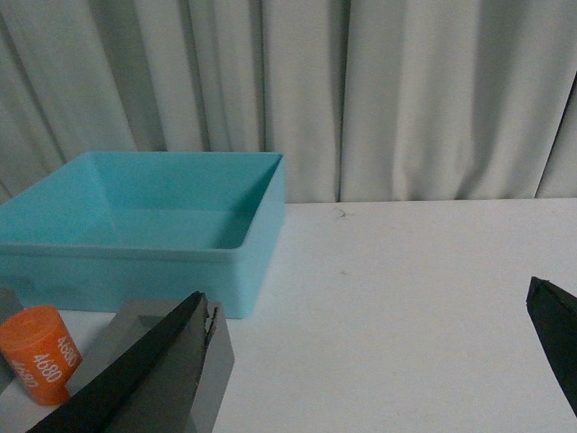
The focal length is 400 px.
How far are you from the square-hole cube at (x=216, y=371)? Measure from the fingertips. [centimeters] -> 29.5 centimeters.
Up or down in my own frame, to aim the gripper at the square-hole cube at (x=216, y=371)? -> Down.
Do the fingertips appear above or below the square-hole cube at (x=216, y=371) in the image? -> Above.
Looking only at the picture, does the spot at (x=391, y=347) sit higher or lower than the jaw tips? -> Lower.
